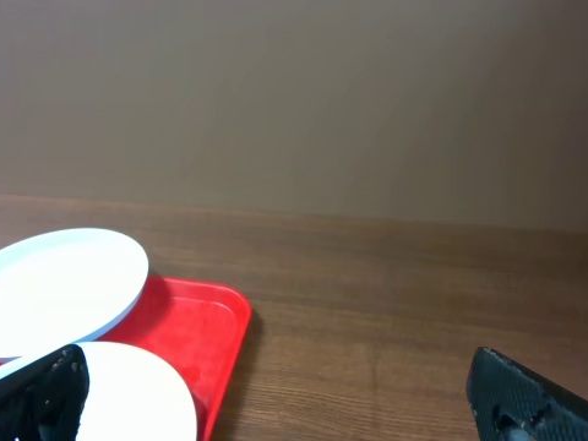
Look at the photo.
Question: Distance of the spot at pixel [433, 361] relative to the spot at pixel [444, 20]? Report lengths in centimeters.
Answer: ~40.8 centimeters.

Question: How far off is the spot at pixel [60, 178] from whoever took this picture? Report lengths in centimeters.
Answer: ~62.8 centimeters.

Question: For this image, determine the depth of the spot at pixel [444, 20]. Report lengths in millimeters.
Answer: ~500 millimeters.

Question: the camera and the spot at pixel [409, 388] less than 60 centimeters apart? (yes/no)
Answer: Yes.

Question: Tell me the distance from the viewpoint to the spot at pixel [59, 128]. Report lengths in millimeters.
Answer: ~592 millimeters.

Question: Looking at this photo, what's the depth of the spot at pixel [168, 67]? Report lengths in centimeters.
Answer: ~54.5 centimeters.

